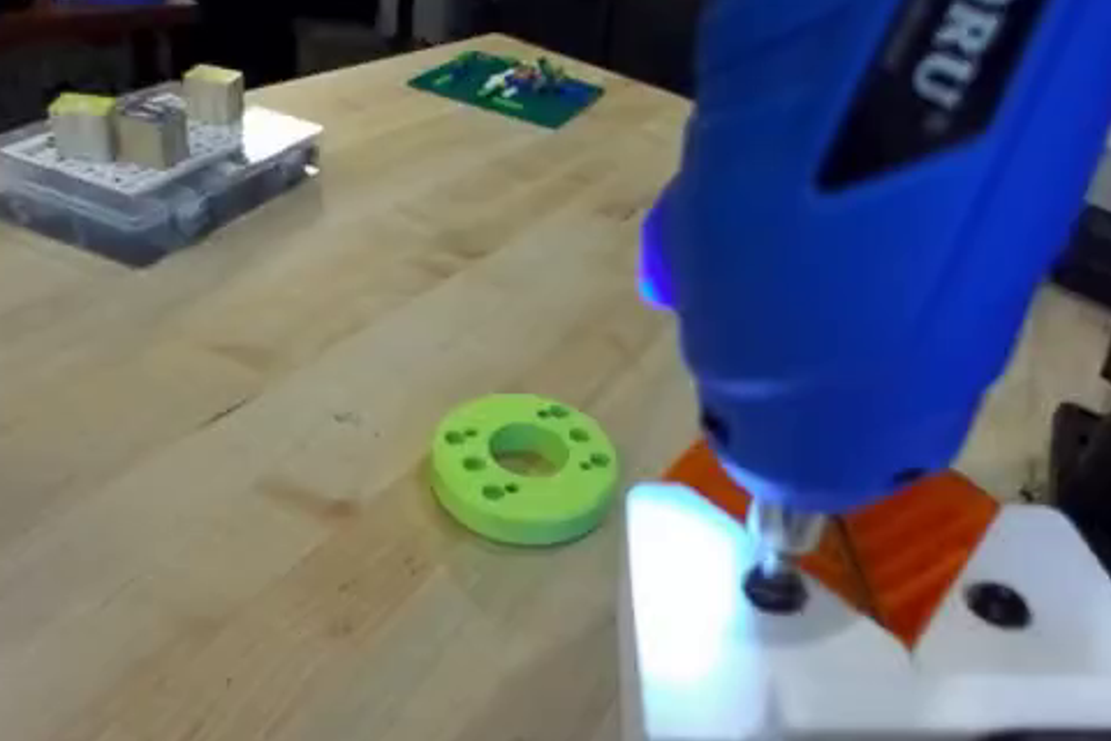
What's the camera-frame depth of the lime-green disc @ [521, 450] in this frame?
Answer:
approximately 41.8 centimeters
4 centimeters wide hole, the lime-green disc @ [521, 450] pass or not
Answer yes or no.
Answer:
no
